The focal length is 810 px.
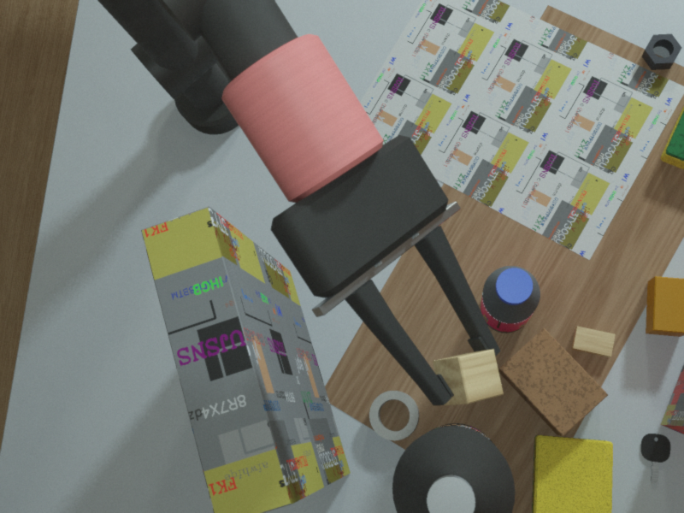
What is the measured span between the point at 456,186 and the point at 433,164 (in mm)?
35

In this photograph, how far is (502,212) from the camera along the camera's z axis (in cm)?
85.3

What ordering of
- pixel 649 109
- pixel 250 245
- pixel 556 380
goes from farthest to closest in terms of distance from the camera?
pixel 649 109 → pixel 556 380 → pixel 250 245

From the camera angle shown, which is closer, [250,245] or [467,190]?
[250,245]

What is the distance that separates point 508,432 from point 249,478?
344 millimetres

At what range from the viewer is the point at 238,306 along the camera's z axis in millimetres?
584

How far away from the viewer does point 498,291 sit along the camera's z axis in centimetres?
68.3

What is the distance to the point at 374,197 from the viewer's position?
1.606 feet

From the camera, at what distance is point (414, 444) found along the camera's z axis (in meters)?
0.593

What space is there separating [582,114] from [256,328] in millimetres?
451

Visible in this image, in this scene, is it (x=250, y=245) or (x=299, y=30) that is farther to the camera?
(x=299, y=30)

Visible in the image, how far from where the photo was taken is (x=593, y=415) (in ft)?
2.635

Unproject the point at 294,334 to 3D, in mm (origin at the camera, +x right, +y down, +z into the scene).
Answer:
(-45, 74, 772)

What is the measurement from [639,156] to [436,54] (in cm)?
24.2

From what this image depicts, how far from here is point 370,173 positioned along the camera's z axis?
0.492 m

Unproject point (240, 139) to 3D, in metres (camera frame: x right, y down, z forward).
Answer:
(-0.114, -0.131, 0.913)

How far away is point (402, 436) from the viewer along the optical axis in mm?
808
